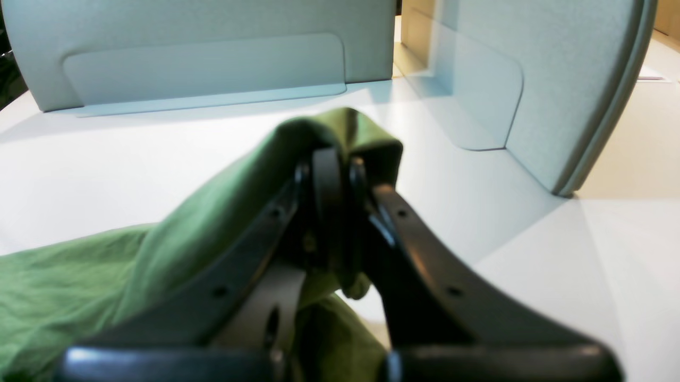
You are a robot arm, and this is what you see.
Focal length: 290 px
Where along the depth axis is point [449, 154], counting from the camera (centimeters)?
Estimated at 38.5 cm.

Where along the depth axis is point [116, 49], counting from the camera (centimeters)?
Estimated at 54.2 cm.

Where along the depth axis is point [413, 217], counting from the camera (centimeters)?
Estimated at 8.2 cm.

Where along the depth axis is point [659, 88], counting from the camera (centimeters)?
Estimated at 54.8 cm.

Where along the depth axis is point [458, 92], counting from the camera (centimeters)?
Estimated at 50.1 cm.

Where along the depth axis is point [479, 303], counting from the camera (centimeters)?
Estimated at 5.4 cm.

